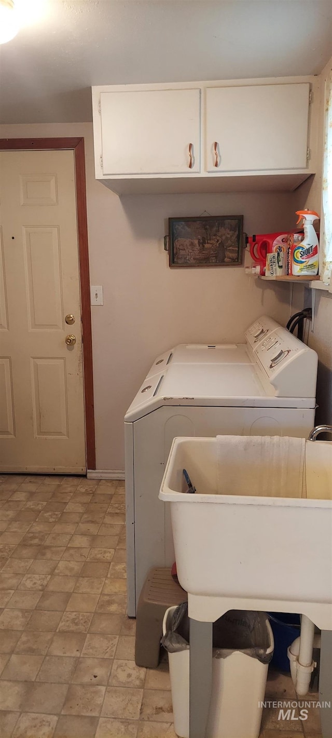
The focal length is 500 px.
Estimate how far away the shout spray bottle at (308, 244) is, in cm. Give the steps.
Endpoints: (305, 210), (305, 276)
True span: about 26.5 cm
Span in pixels = 276 - 210 = 66 px
Depth = focal length * true span / span in pixels = 500 * 26.5 / 66 = 200.8 cm
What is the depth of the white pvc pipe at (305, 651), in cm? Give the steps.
Endpoints: (312, 622), (297, 695)
True span: about 20.1 cm
Span in pixels = sqrt((312 - 297)^2 + (695 - 622)^2) = 75 px
Depth = focal length * true span / span in pixels = 500 * 20.1 / 75 = 134.0 cm
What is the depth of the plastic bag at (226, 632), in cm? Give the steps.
Endpoints: (165, 627), (273, 639)
True span: about 34.0 cm
Span in pixels = sqrt((273 - 165)^2 + (639 - 627)^2) = 109 px
Depth = focal length * true span / span in pixels = 500 * 34.0 / 109 = 156.0 cm
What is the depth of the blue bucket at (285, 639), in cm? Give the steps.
Endpoints: (284, 613), (287, 674)
True span: about 20.3 cm
Span in pixels = sqrt((287 - 284)^2 + (674 - 613)^2) = 61 px
Depth = focal length * true span / span in pixels = 500 * 20.3 / 61 = 166.4 cm
